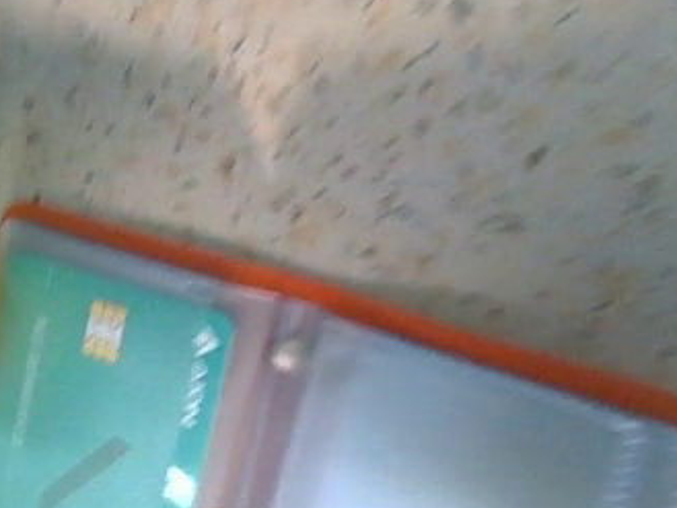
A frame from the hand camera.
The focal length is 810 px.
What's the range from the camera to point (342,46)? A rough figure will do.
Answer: 15 cm.
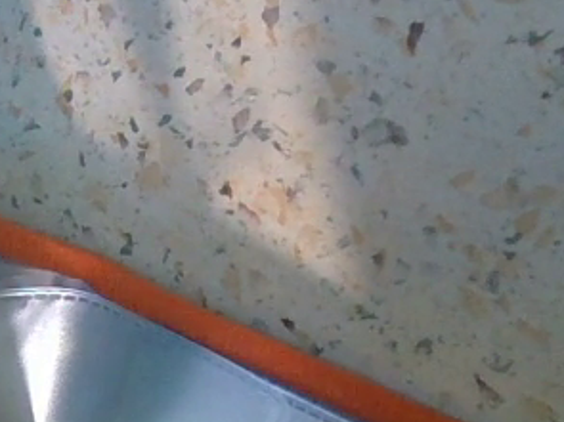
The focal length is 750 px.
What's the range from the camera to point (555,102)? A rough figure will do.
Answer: 8 cm.
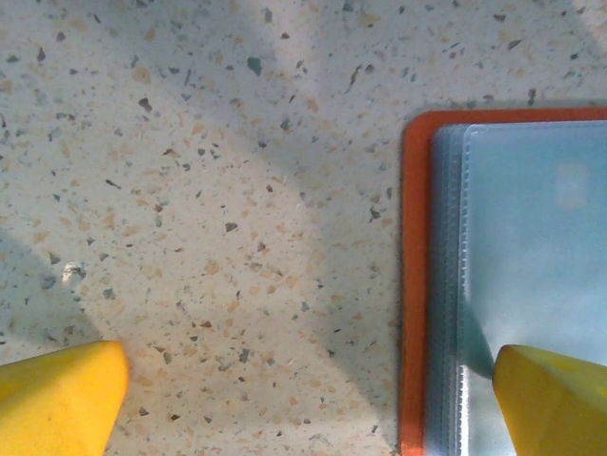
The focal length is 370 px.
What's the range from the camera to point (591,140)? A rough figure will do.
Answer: 9 cm.
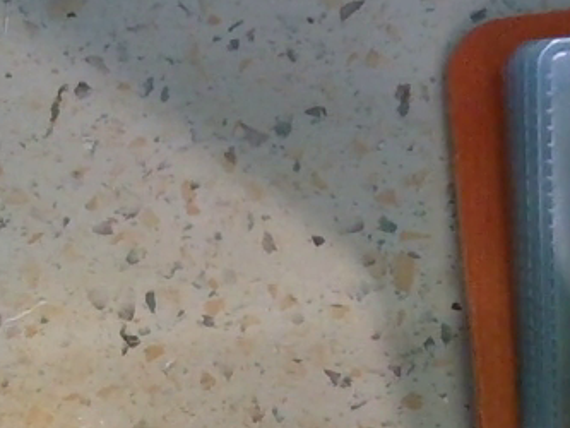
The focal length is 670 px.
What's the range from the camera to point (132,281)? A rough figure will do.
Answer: 10 cm.
